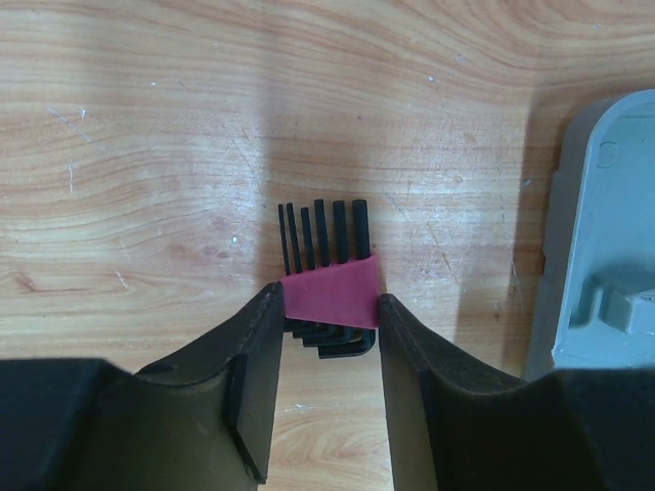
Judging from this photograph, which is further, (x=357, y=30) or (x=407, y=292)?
(x=407, y=292)

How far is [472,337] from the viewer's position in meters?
0.16

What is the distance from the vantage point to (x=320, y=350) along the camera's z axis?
0.16m

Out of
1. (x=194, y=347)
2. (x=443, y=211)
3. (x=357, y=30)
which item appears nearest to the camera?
(x=194, y=347)

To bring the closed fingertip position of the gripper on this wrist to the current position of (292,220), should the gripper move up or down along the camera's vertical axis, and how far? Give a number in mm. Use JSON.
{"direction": "up", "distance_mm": 29}

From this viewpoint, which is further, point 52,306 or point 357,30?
point 52,306

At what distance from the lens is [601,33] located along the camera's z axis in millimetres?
123

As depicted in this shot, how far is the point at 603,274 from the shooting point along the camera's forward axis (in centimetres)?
14.5

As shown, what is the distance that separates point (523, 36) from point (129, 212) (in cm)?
14.3

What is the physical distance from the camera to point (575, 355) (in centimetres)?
15.2

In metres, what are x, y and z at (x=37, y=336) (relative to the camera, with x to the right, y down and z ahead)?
(-0.117, 0.034, 0.156)

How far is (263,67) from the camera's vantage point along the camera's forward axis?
0.410ft

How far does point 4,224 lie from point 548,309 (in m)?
0.19

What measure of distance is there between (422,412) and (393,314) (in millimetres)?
48

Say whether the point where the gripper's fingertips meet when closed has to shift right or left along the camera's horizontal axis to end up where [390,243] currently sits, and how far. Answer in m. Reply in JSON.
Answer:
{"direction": "right", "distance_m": 0.021}

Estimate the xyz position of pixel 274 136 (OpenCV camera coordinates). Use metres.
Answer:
(-0.020, -0.037, 0.132)

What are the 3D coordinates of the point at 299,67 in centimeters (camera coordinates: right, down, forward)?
(-1.1, -5.7, 12.5)

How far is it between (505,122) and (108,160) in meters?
0.13

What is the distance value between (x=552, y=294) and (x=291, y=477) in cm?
13.9

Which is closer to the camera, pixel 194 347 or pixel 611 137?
pixel 194 347

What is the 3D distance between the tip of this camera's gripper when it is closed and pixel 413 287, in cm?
3.1

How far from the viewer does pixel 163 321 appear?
0.508 feet

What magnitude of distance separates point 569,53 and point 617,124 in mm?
27

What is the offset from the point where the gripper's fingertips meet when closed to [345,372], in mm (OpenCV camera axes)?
(5, 32, 15)

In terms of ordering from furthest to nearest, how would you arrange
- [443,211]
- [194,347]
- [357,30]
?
[443,211] > [357,30] > [194,347]

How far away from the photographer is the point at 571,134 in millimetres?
122

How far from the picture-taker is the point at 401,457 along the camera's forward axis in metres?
0.09
